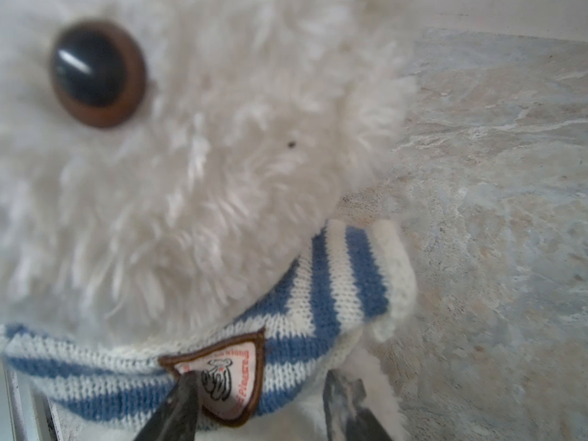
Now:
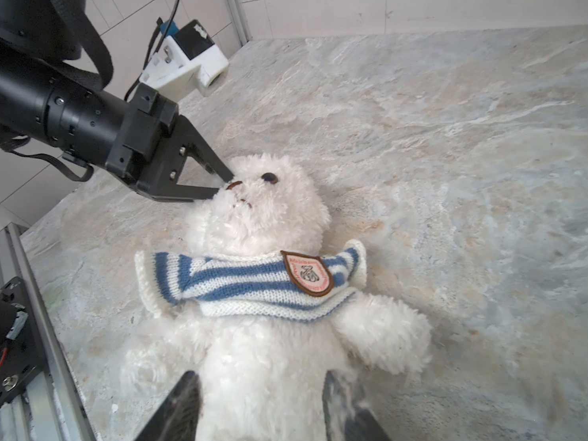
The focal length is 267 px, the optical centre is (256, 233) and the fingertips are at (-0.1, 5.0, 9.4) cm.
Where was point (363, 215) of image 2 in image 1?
[372, 209]
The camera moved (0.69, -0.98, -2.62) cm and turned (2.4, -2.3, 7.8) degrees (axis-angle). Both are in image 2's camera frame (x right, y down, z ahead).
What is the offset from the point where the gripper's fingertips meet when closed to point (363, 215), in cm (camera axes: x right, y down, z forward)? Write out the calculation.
In image 1: (372, 209)
Lens distortion: small
Corrected for the turn = (372, 209) rotated by (-2.4, 2.3, -7.8) degrees = (381, 203)
Shift in x = 381 - 363 = 18 px
Pixels from centre = 381 - 256 = 125 px
Depth = (focal length * move right - pixels from centre * move ahead) / shift = (267 * 0.69 - 125 * (-2.62)) / 18 = (184.23 - (-327.5)) / 18 = 511.73 / 18 = 28.4 cm
Right of the camera ≈ 11.4 cm
Down from the camera ≈ -1.7 cm
From the fingertips = (right, down, depth) - fingertips = (11.4, -1.7, 28.4) - (-0.1, 5.0, 9.4) = (11.5, -6.7, 19.0) cm
Would the fingertips close on that exact spot? no
